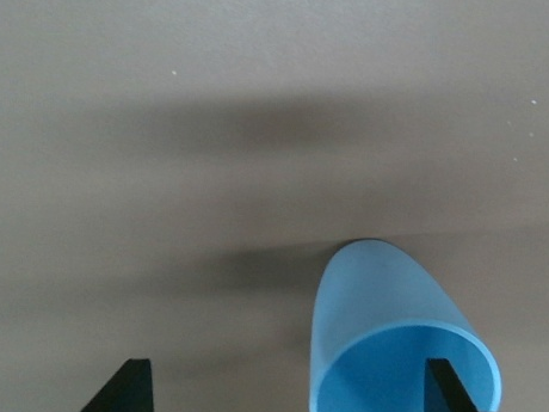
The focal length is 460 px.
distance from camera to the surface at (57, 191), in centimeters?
The camera is 26.9 centimeters from the surface at (57, 191).
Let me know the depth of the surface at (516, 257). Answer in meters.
The depth is 0.280 meters.
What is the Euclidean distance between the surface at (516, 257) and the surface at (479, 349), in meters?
0.122 meters
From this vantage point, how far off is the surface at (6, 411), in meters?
Its depth is about 0.325 meters.
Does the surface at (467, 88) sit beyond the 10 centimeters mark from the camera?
yes
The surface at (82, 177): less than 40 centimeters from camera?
yes
